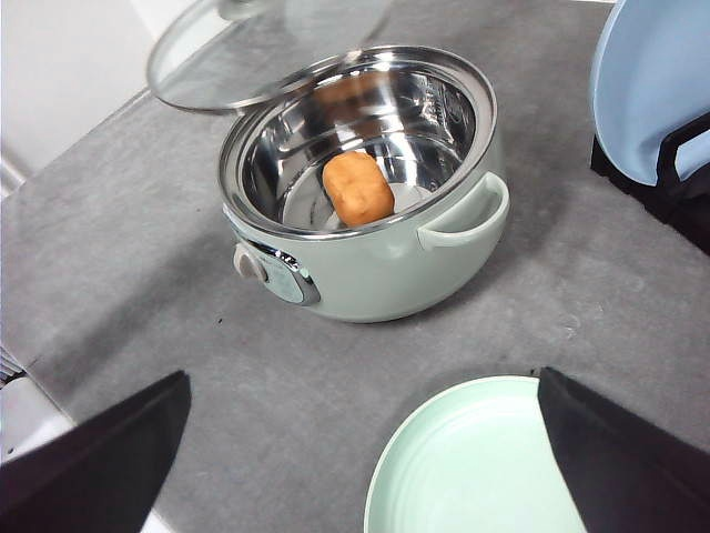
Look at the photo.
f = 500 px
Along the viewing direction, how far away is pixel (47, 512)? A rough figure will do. 7 centimeters
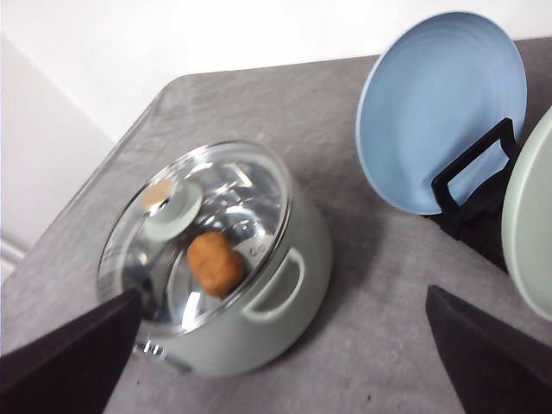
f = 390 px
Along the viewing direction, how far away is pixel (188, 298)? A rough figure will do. 49 centimeters
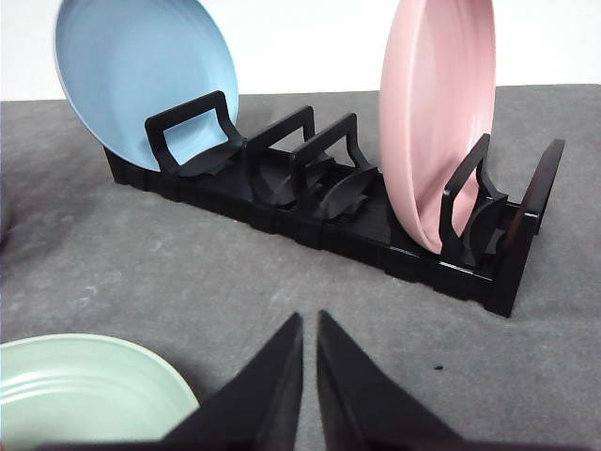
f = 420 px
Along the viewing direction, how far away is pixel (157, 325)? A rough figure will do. 28 centimeters
